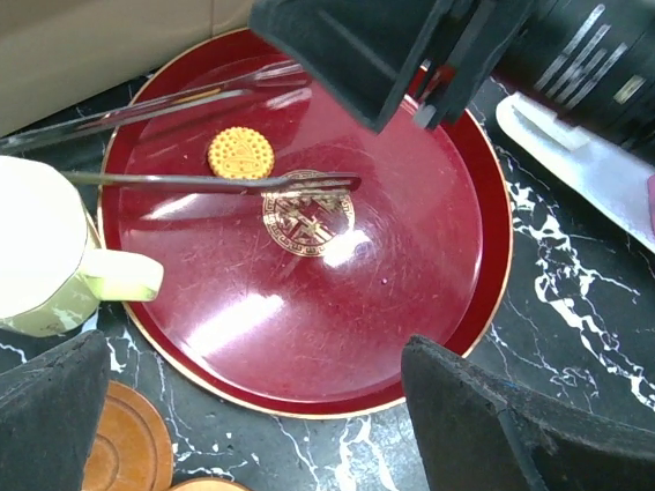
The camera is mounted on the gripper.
To bring the glossy round disc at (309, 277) into the middle of the view after focusing on the white mug, should I tell the operator to pan right or left?
A) right
B) left
Answer: A
If depth is the z coordinate along the optical axis, pointing away from the lens, is the depth of the white mug higher than that of the glossy round disc?
A) yes
B) no
Answer: B
If crop_x is updated from the glossy round disc's center x to the white mug's center x, does the crop move toward the left or right?
A) left
B) right
Answer: A
